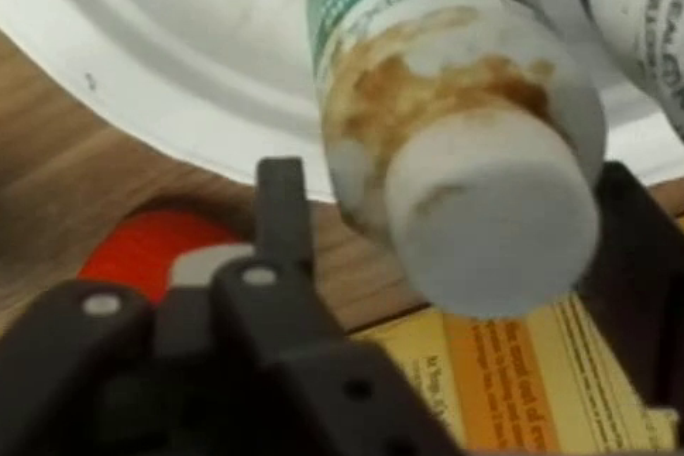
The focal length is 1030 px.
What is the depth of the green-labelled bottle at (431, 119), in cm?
15.3
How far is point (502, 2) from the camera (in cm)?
15.9
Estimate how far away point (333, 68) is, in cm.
16.4
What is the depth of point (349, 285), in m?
0.269
